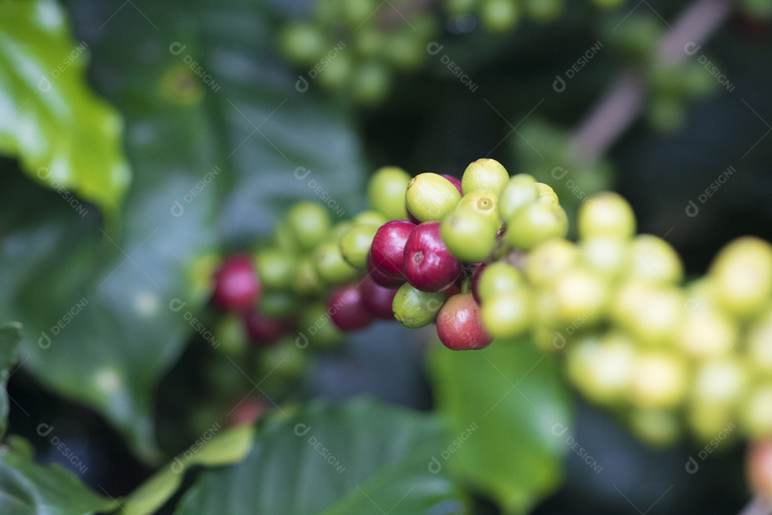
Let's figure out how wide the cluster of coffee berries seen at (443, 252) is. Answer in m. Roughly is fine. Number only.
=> 0.04
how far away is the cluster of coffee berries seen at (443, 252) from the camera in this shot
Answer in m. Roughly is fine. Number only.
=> 0.21
